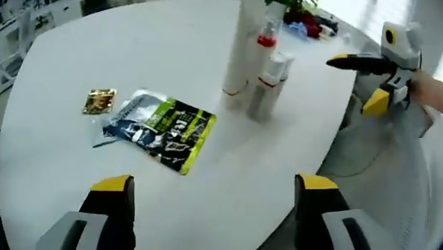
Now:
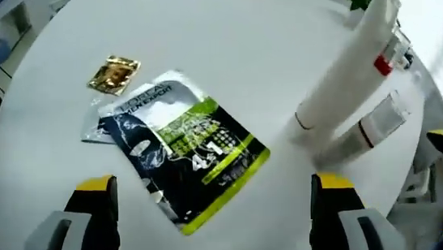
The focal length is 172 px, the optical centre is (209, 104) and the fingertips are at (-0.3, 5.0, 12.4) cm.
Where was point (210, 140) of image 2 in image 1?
[177, 119]
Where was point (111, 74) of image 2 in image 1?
[97, 102]
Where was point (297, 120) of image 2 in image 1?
[224, 91]
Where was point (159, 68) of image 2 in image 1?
[130, 90]
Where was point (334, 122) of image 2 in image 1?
[250, 84]
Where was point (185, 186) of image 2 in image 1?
[172, 147]
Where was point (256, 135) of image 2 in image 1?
[204, 109]
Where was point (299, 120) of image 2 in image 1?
[225, 91]
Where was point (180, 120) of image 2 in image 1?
[156, 114]
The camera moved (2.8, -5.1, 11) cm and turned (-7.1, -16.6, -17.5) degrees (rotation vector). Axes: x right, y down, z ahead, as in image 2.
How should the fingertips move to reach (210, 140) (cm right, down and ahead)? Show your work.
Match in image 1: (177, 119)
Lens distortion: small
Corrected for the turn = (177, 119) rotated by (7.1, 16.6, 17.5) degrees = (227, 95)
Shift in y = 95 − 140 = -45 px
Pixels from centre = 95 − 104 = -9 px
Depth = (focal length × move down − pixels from centre × move ahead) / shift = (172 × (-5.1) − (-9) × 11) / (-45) = (-877.2 − (-99)) / (-45) = -778.2 / (-45) = 17.3 cm
Right of the camera = (x − centre x) × depth / focal length = (210 − 209) × 17.3 / 172 = 0.1 cm
Down from the camera = (y − centre y) × depth / focal length = (140 − 104) × 17.3 / 172 = 3.6 cm
From the fingertips = (right, down, depth) − fingertips = (0.1, 3.6, 17.3) − (-0.3, 5.0, 12.4) = (0.4, -1.4, 4.9) cm
Between the fingers? no
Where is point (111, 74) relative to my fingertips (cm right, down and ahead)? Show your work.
Match in image 1: (97, 102)
Lens distortion: too large to triangulate
Depth ≈ 21.0 cm
Right of the camera ≈ -13.8 cm
Down from the camera ≈ -4.2 cm
From the fingertips = (right, down, depth) − fingertips = (-13.8, -4.2, 21.0) − (-0.3, 5.0, 12.4) = (-13.5, -9.2, 8.6) cm
Between the fingers? no
